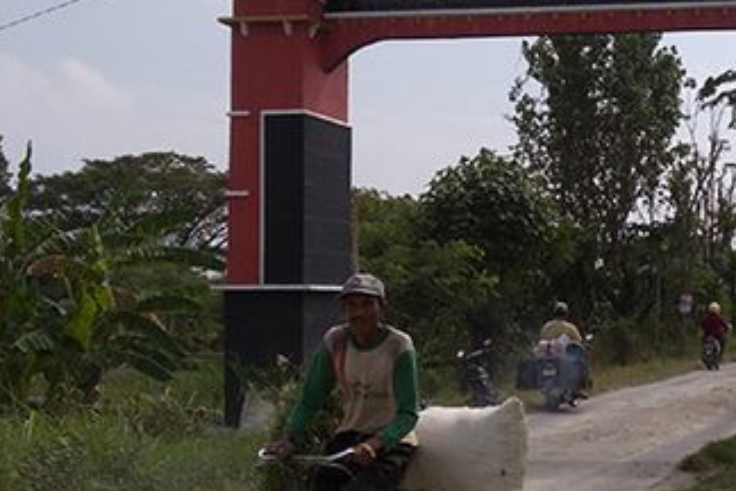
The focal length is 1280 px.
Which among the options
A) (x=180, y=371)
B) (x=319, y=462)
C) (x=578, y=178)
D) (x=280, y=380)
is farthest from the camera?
(x=578, y=178)

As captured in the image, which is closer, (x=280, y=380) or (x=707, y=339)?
(x=280, y=380)

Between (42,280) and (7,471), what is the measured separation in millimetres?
3759

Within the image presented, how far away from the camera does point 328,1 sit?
15.8 metres

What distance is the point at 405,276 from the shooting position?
21.9m

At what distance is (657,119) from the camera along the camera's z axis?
31147 mm

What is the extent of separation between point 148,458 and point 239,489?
844 mm

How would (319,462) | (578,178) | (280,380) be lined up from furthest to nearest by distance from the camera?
(578,178) > (280,380) > (319,462)

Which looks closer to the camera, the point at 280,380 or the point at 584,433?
the point at 280,380

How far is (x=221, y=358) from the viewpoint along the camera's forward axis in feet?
50.8

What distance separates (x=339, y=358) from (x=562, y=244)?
22.4 meters

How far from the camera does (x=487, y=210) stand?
85.3ft

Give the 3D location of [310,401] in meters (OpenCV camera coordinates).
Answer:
(-0.24, 0.67, 5.56)

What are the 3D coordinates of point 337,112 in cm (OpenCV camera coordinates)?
(-36, -163, 1619)

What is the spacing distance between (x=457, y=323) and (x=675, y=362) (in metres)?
8.55

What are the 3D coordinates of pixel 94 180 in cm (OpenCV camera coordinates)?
(-933, -218, 4622)

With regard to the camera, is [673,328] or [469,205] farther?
[673,328]

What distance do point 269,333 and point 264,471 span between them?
9906 mm

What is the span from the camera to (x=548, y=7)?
599 inches

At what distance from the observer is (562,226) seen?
27711 millimetres

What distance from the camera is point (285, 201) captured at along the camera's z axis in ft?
50.3

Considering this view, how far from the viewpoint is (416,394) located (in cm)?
541

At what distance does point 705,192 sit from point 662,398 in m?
16.0
